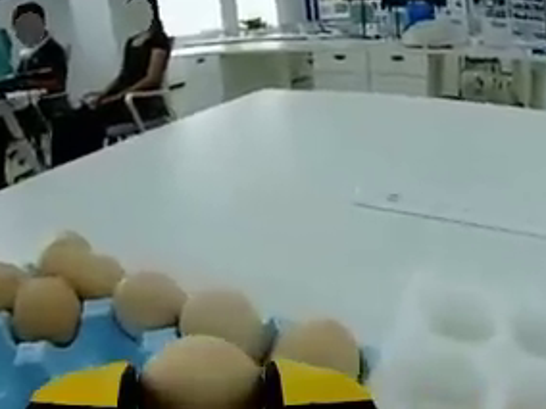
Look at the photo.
Operator: Work out how far the surface at (533, 20) is from the camera's viewpoint.
[A] 828 centimeters [B] 503 centimeters [C] 1364 centimeters [D] 2246 centimeters
Robot: B
Operator: Work out how far the surface at (108, 62) is from the camera's viewpoint.
[A] 55 centimeters [B] 201 centimeters [C] 385 centimeters [D] 105 centimeters
Robot: C
Operator: Work out how far the surface at (537, 102) is from the camera's viewpoint.
[A] 416 centimeters [B] 234 centimeters [C] 740 centimeters [D] 131 centimeters
Robot: B
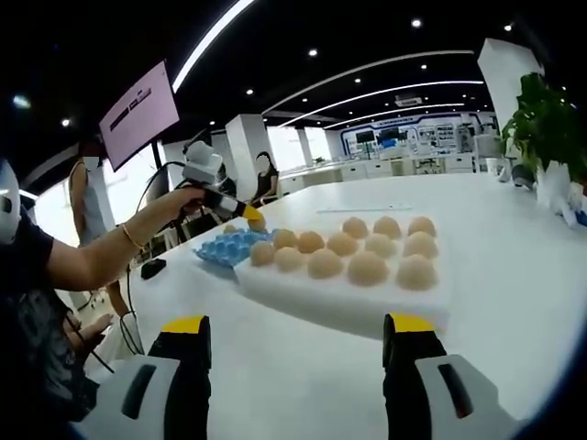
Operator: Work out how far the blue egg tray at (223, 248) is from the camera's viewpoint.
[A] 147 centimeters [B] 40 centimeters [C] 96 centimeters [D] 62 centimeters
Robot: B
Operator: Work out how far the white tray at (321, 295) is from the camera's viewpoint.
[A] 10 centimeters [B] 19 centimeters [C] 2 centimeters [D] 5 centimeters
Robot: B
Operator: Work out how far the surface at (247, 242) is from the camera's viewpoint.
[A] 41 centimeters [B] 61 centimeters
Robot: A
